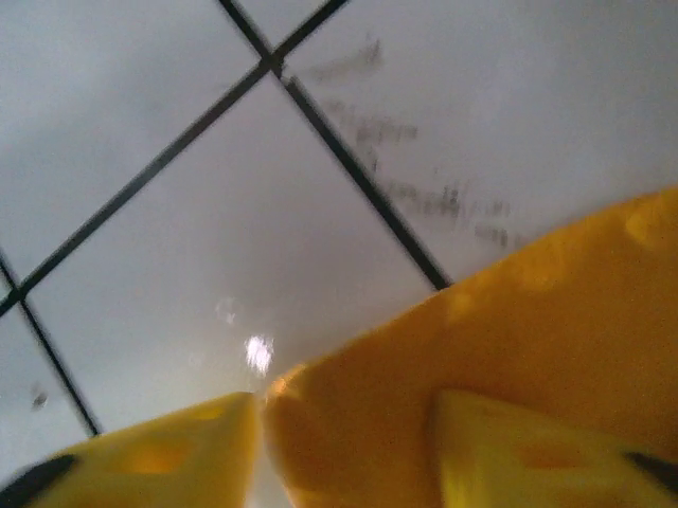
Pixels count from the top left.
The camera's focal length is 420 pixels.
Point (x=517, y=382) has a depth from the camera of 84 millimetres.
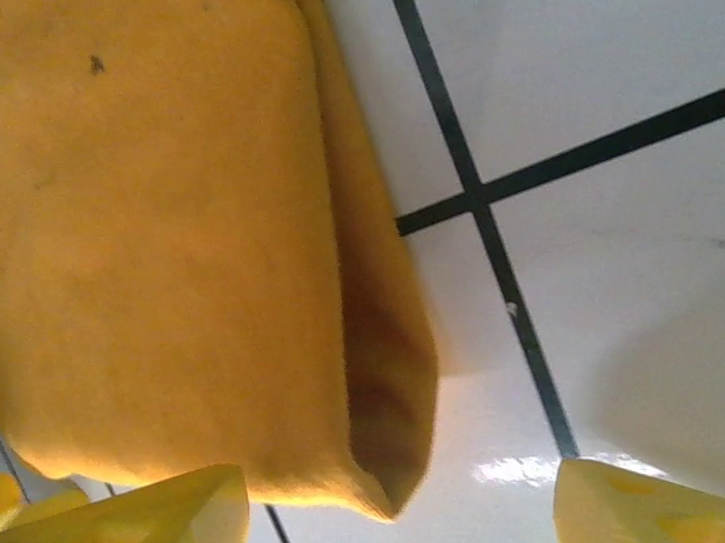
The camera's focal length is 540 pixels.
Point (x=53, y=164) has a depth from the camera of 151 millimetres.
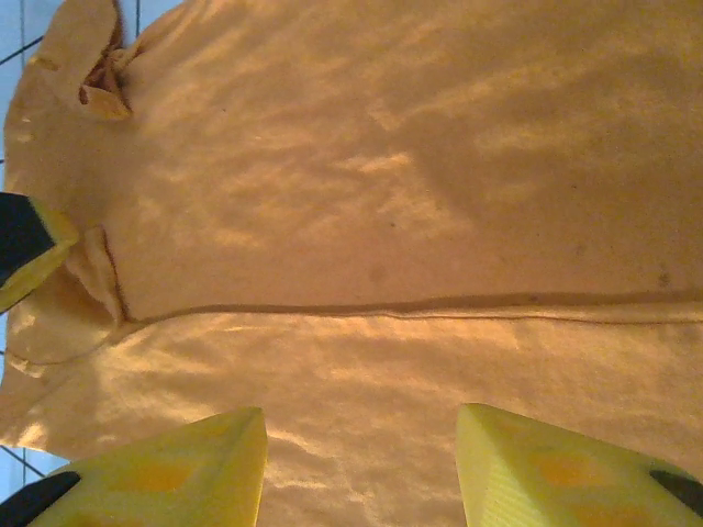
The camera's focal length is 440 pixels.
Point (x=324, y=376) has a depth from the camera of 206 millimetres.
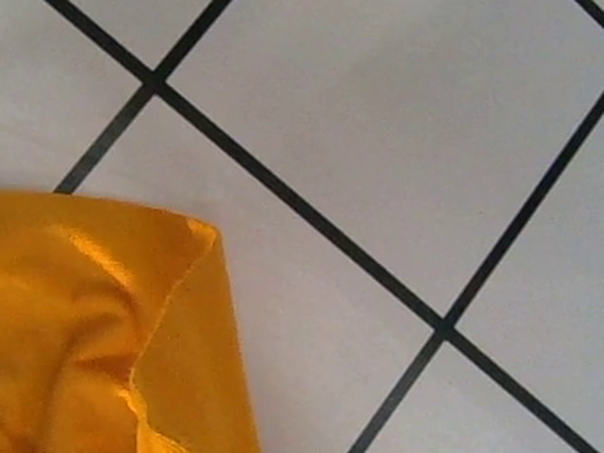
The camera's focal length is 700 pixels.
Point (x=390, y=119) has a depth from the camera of 194 millimetres.
